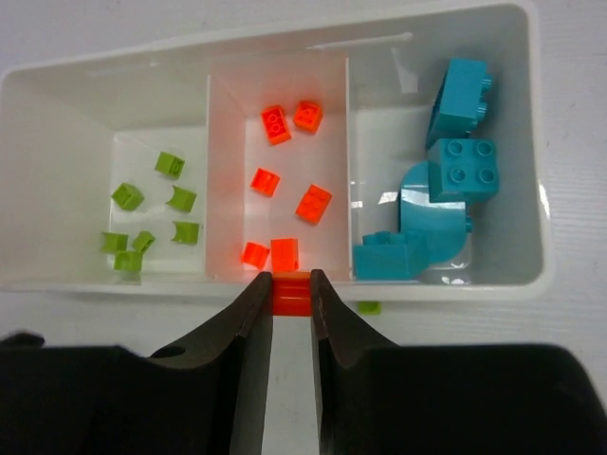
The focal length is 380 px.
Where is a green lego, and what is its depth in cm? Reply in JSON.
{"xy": [127, 196], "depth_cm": 29.7}
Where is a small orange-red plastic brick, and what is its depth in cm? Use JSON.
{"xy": [308, 114], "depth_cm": 26.8}
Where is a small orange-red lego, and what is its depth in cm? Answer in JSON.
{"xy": [315, 201], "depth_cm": 26.3}
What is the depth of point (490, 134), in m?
0.21
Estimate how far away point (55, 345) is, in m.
0.32
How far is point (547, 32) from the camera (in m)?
0.26
